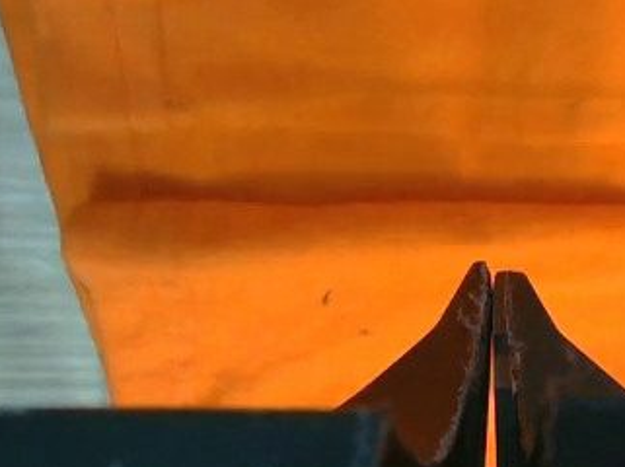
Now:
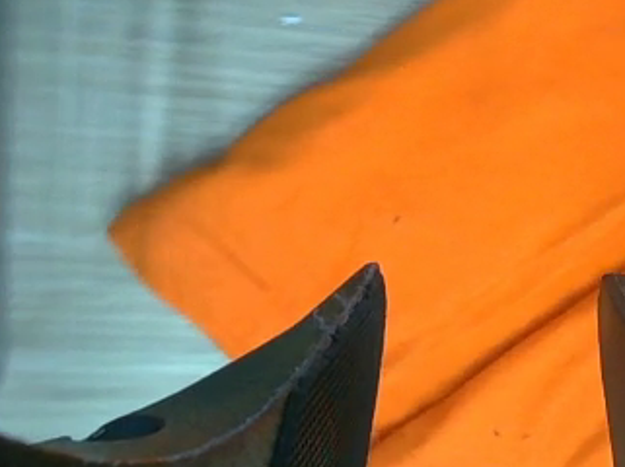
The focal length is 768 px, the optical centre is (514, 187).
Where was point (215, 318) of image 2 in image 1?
out of view
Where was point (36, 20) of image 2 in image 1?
out of view
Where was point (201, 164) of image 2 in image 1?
hidden
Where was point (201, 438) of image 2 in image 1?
on the gripper
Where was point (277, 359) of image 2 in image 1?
on the gripper
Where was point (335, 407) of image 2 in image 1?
on the gripper
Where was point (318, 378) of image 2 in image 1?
on the gripper
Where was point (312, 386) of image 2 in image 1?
on the gripper
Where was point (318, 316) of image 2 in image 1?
on the gripper
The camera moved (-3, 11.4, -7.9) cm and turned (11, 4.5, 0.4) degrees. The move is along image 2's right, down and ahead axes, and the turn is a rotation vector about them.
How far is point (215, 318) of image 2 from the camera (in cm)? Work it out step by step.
Same point in image 1: out of view, so can't triangulate
Depth by eye ≈ 27.3 cm
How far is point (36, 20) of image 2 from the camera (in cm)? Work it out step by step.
Same point in image 1: out of view, so can't triangulate
Depth by eye ≈ 22.8 cm
